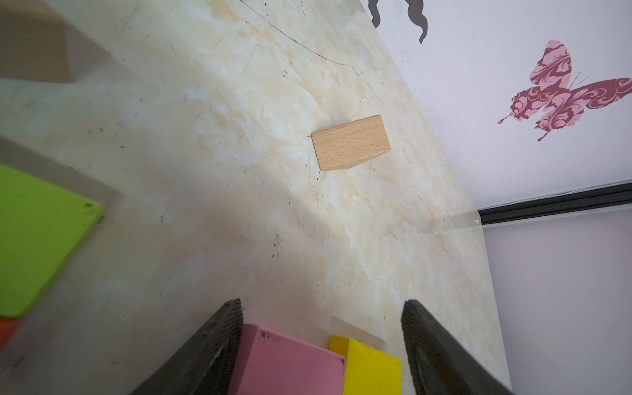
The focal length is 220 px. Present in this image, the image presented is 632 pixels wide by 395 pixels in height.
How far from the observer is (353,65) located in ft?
0.796

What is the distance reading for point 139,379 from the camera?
0.240 ft

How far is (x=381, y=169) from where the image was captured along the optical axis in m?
0.236

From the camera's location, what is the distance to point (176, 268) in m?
0.087

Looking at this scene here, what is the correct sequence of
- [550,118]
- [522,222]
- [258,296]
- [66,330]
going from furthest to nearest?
[522,222], [550,118], [258,296], [66,330]

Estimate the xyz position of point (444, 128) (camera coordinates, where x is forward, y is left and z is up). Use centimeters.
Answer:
(48.0, -27.5, 12.5)

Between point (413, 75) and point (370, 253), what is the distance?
1.227ft

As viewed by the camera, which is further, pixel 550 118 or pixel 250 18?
pixel 550 118

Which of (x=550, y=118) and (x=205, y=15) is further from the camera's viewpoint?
(x=550, y=118)

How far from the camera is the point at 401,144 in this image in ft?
0.959

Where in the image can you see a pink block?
(291, 362)

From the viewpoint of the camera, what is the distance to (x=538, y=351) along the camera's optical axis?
445mm

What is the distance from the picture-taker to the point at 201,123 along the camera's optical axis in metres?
0.108

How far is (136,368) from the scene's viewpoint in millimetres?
73

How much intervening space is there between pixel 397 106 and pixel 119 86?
0.309 meters

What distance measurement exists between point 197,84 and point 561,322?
27.95 inches

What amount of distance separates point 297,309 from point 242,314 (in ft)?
0.114

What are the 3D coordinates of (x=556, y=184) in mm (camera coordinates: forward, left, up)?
(512, -555, 11)
